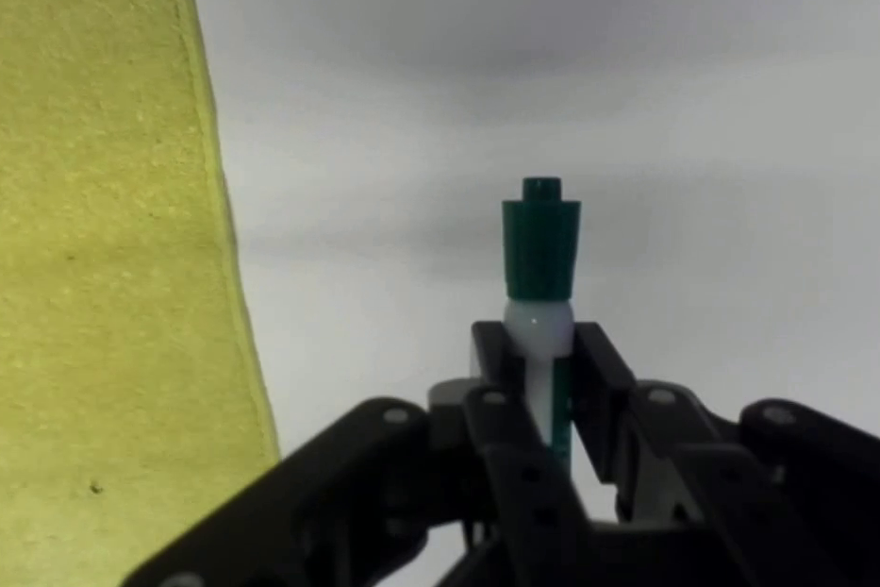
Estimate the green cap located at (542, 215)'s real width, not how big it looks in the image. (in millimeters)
17 millimeters
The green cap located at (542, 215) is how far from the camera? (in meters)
0.160 meters
